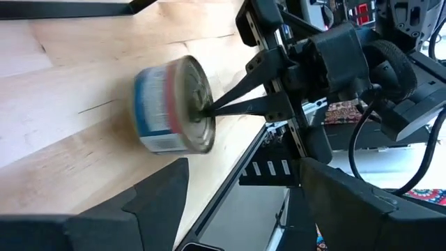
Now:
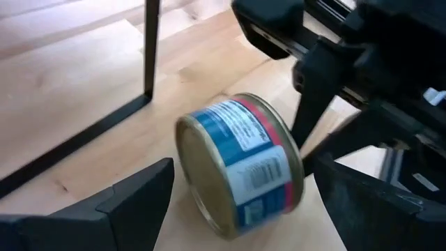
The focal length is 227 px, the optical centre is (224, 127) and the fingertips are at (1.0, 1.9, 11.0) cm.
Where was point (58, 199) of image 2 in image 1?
[34, 54]
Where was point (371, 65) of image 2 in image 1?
[294, 72]
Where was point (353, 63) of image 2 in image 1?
[288, 67]
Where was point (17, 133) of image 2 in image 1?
out of view
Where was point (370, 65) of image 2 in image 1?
[294, 72]
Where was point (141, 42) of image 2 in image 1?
out of view
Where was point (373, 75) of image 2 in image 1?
[292, 78]
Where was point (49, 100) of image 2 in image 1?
out of view
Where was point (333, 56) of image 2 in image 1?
[280, 59]
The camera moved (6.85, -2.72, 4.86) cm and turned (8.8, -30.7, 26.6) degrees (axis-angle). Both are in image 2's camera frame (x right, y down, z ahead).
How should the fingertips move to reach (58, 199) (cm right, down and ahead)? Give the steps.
In image 1: (34, 54)
Lens distortion: small
Corrected for the turn = (34, 54) rotated by (-8.8, 30.7, -26.6) degrees = (183, 149)
Shift in x = 183 - 58 = 125 px
Pixels from centre = 183 - 224 = -41 px
Depth = (focal length * move right - pixels from centre * move ahead) / shift = (227 * 6.85 - (-41) * 4.86) / 125 = (1554.95 - (-199.26)) / 125 = 1754.21 / 125 = 14.0 cm
Right of the camera ~ -10.4 cm
Down from the camera ~ 4.5 cm
Offset = (right, down, depth) - fingertips = (-10.4, 4.5, 14.0) - (1.0, 1.9, 11.0) = (-11.4, 2.6, 3.0) cm
Between the fingers? no
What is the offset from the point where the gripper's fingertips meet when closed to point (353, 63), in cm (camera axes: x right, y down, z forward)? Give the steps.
In image 1: (288, 67)
Lens distortion: small
Corrected for the turn = (288, 67) rotated by (-8.8, 30.7, -26.6) degrees = (407, 28)
Shift in x = 407 - 353 = 54 px
Pixels from centre = 407 - 224 = 183 px
Depth = (focal length * move right - pixels from centre * move ahead) / shift = (227 * 6.85 - 183 * 4.86) / 54 = (1554.95 - 889.38) / 54 = 665.57 / 54 = 12.3 cm
Right of the camera = (x - centre x) * depth / focal length = (353 - 224) * 12.3 / 227 = 7.0 cm
Down from the camera = (y - centre y) * depth / focal length = (63 - 127) * 12.3 / 227 = -3.5 cm
Offset = (right, down, depth) - fingertips = (7.0, -3.5, 12.3) - (1.0, 1.9, 11.0) = (6.0, -5.4, 1.3) cm
Between the fingers? no
